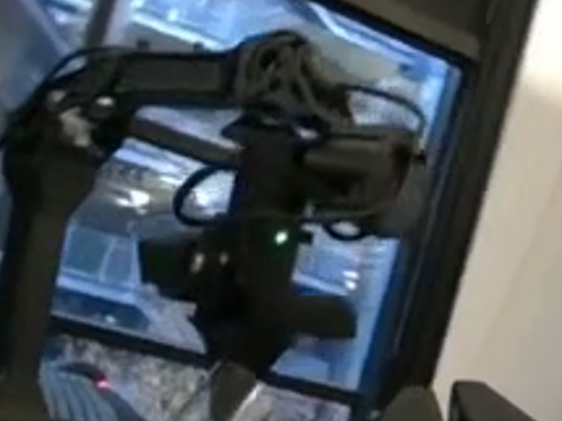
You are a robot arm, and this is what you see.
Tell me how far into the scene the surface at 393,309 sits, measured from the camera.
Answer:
It's about 346.1 cm away.
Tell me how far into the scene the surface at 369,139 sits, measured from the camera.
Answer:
It's about 58.2 cm away.
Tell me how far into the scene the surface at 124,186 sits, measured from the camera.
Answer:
It's about 334.1 cm away.
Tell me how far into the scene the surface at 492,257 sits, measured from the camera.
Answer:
It's about 314.2 cm away.
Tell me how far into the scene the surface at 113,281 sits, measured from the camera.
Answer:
It's about 330.4 cm away.
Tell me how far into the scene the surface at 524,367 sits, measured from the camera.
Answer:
It's about 313.0 cm away.
